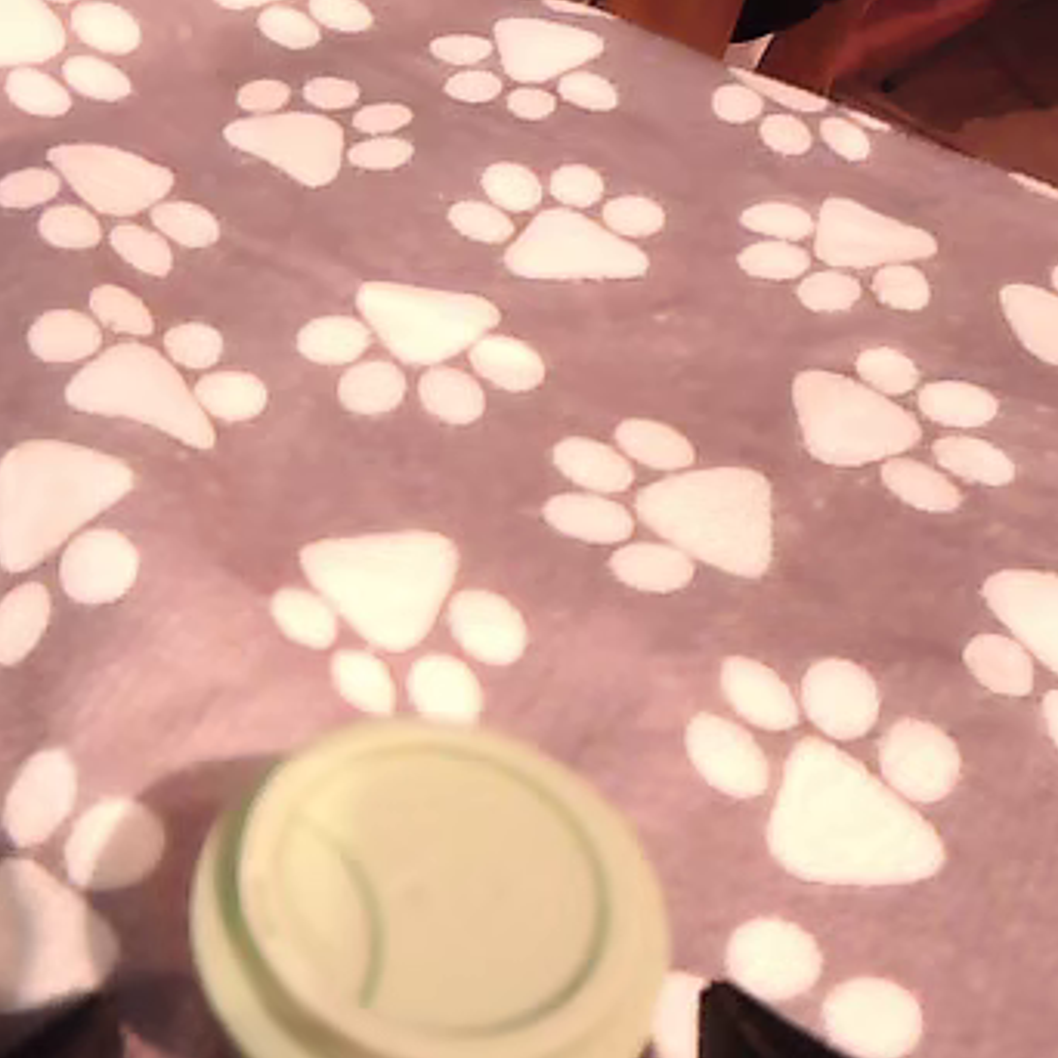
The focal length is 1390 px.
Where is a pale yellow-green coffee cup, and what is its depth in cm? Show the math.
Position in the image: (434, 935)
Endpoints: (236, 1047), (634, 833)
Apparent span = √((634 - 236)² + (1047 - 833)²) = 452 px
Real span ≈ 3.4 cm
Distance = focal length · real span / apparent span = 1390 · 3.4 / 452 = 10.5 cm
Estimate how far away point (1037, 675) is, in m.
0.176
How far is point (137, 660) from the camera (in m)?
0.157
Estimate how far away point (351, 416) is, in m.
0.194
